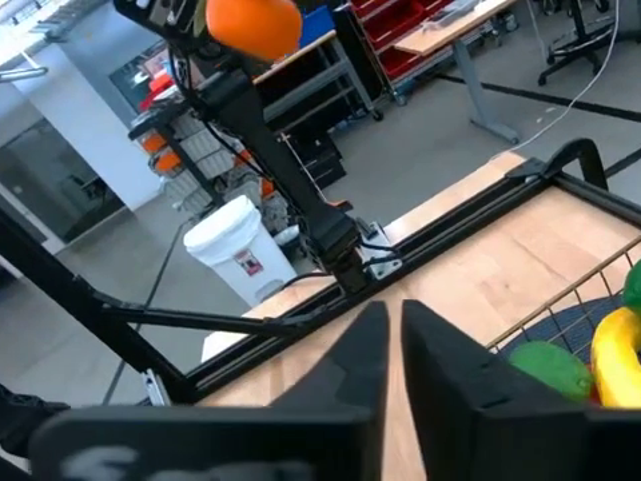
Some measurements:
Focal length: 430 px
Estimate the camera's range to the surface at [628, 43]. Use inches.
107.1 in
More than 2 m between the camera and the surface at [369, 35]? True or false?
true
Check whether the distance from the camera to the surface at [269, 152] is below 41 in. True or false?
true
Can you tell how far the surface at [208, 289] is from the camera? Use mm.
3231 mm
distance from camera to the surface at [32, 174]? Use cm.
558.4 cm
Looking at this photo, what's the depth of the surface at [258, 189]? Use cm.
288.4 cm
